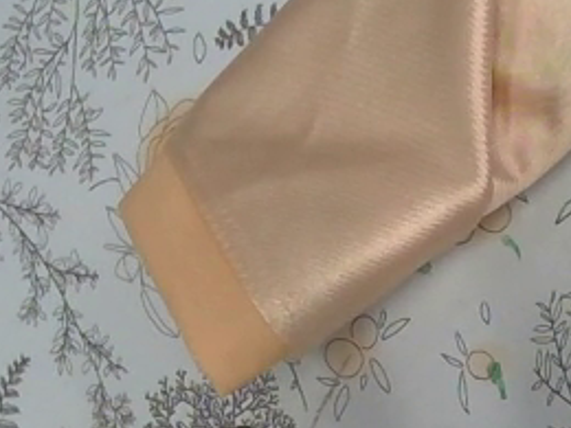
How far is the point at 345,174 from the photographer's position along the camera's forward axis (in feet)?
0.747

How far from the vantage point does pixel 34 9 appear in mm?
326

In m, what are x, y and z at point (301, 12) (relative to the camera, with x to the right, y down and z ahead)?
(0.006, -0.055, 0.249)

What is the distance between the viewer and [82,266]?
304 mm

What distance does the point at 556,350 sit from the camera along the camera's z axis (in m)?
0.223

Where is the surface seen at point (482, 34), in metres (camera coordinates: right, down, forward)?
(0.050, -0.045, 0.219)

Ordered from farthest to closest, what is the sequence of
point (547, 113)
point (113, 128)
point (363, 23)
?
point (113, 128) > point (363, 23) > point (547, 113)

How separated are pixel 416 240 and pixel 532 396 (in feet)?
0.177

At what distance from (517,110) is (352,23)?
0.052m

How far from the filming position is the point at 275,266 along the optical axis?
22.5cm

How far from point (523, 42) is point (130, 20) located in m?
0.140

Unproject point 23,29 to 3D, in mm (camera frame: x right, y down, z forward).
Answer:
(-87, -61, 328)

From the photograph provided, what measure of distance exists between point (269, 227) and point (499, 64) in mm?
72

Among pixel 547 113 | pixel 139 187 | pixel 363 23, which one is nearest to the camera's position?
pixel 547 113

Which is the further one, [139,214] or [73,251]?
[73,251]

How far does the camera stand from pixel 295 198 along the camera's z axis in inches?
9.07

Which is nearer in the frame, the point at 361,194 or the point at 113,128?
the point at 361,194

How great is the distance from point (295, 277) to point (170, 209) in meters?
0.045

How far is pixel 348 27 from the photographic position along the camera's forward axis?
23.9 centimetres

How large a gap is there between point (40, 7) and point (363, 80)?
0.141 meters

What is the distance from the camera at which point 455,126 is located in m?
0.218

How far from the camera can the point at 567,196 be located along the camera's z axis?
22.7cm

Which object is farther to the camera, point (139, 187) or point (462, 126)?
point (139, 187)
